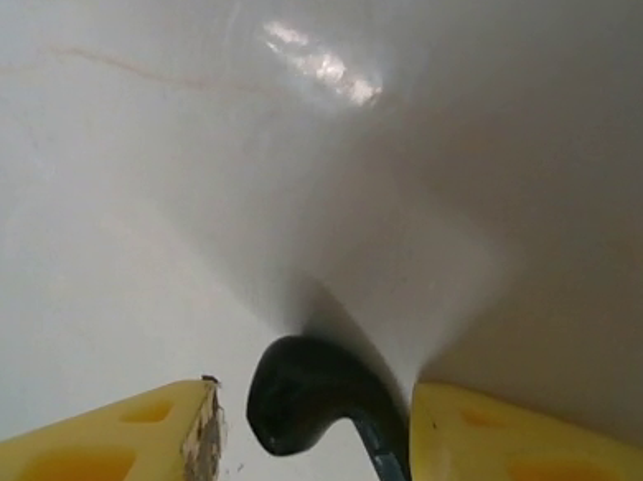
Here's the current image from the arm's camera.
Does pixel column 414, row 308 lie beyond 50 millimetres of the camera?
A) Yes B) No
A
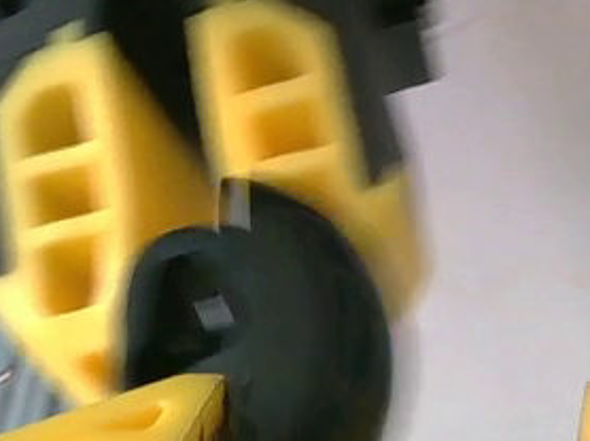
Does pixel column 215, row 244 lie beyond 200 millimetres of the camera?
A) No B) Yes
A
